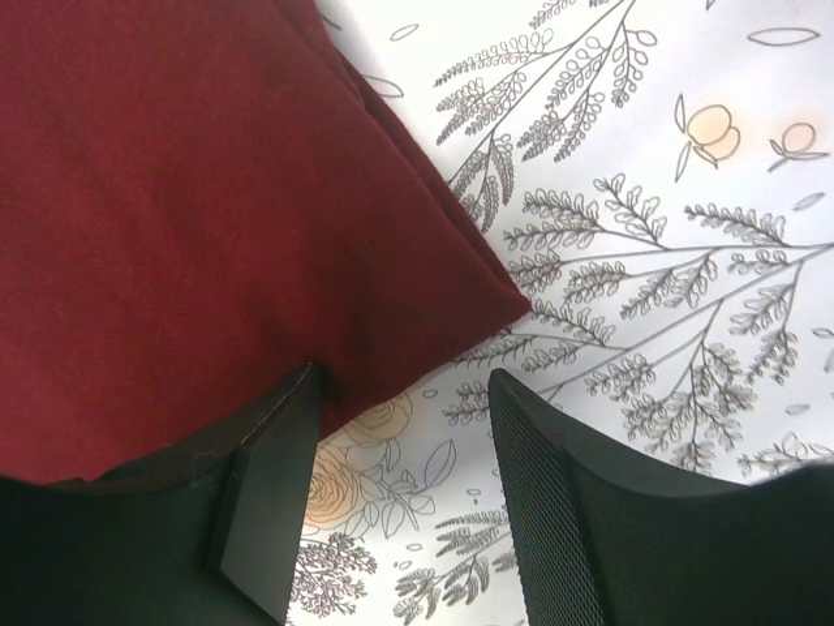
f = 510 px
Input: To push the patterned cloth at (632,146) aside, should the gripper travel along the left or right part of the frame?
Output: Right
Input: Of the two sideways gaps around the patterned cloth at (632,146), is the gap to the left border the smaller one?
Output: No
